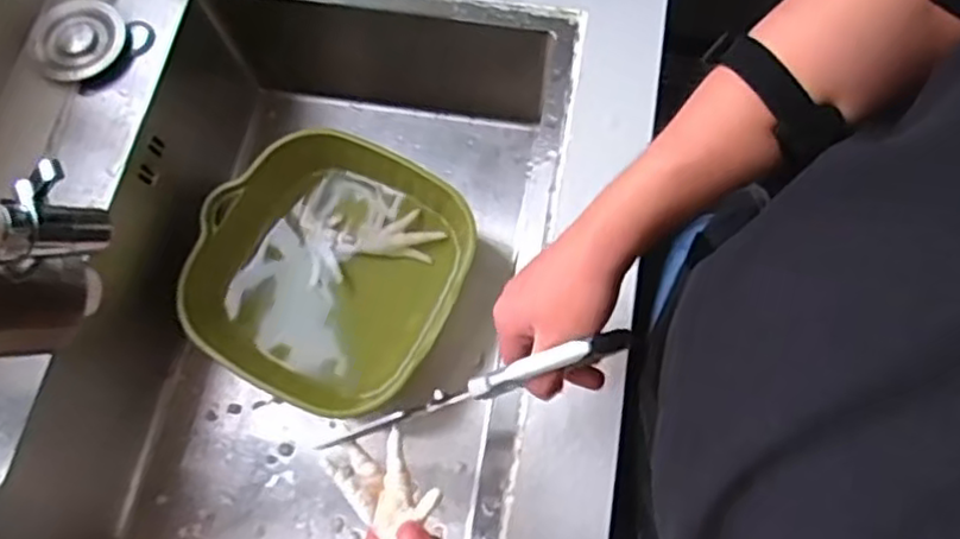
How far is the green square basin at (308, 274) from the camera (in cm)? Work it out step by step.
Edge pixels: (382, 146), (260, 391)
True size ≈ 27.0 cm
Size in the image = sqrt((382 - 260)^2 + (391 - 146)^2) = 274 px
Focal length ≈ 770 px
Distance from the camera = focal length * true size / size in the image = 770 * 27.0 / 274 = 75.9 cm
